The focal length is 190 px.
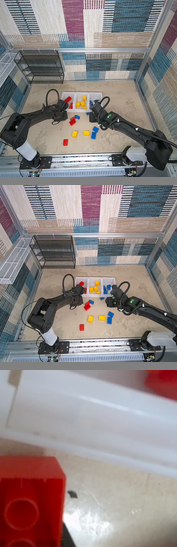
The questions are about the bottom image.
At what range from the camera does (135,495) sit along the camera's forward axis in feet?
0.391

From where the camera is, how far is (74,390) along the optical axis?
46 millimetres

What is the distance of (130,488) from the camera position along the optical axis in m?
0.117

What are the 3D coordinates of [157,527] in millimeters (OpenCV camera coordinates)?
(33, 33, 130)

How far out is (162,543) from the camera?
0.135 meters

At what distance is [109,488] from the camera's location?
11.3 cm

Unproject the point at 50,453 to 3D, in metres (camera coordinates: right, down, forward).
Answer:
(-0.018, -0.002, 0.095)

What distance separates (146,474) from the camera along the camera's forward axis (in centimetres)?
11.8

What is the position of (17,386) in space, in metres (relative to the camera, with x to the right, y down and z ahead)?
(-0.016, -0.016, 0.042)

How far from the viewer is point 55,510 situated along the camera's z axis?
0.076m

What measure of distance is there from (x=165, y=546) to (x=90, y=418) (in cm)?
10.5

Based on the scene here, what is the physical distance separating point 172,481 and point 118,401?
84mm

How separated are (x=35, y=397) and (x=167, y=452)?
44 millimetres

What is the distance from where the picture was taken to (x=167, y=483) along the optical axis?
124 mm

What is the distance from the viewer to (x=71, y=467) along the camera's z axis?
0.101 meters

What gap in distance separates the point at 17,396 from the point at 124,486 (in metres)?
0.083
